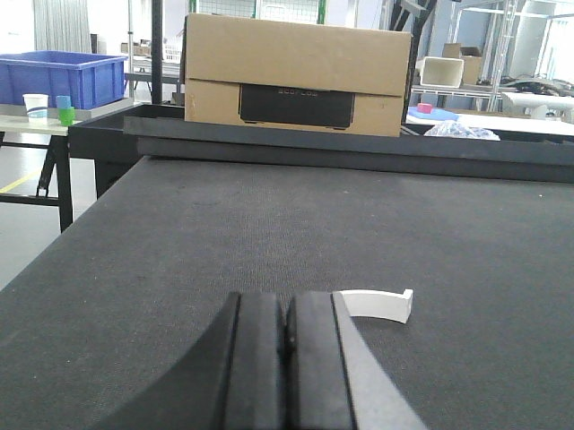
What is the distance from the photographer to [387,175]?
36.39 inches

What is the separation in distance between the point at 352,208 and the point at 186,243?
291mm

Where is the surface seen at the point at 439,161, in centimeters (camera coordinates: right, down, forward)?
(35.0, -7.3, 93.8)

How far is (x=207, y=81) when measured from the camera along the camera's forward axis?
0.97m

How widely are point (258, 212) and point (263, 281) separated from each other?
0.699 ft

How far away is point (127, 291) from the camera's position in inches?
17.51

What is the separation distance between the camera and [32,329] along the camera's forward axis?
1.232 feet

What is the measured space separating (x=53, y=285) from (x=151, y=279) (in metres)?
0.09

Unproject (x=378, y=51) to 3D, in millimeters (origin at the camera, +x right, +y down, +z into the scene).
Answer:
(227, -317, 970)

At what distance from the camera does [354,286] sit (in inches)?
18.87

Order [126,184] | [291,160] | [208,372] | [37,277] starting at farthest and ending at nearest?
[291,160], [126,184], [37,277], [208,372]

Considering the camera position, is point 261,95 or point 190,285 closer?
point 190,285

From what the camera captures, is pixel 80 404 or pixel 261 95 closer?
pixel 80 404

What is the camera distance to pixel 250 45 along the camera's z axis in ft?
3.13

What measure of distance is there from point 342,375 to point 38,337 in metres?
0.36

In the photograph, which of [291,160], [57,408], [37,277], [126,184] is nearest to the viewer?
[57,408]

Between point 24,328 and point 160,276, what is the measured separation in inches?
5.38

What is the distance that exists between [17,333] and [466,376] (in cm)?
36.8

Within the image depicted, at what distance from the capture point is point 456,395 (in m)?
0.34

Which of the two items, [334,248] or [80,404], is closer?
[80,404]

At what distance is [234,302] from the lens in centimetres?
10.3

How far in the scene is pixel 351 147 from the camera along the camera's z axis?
92.5cm

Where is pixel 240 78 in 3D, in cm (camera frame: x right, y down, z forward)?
(-7.3, -25.7, 96.2)
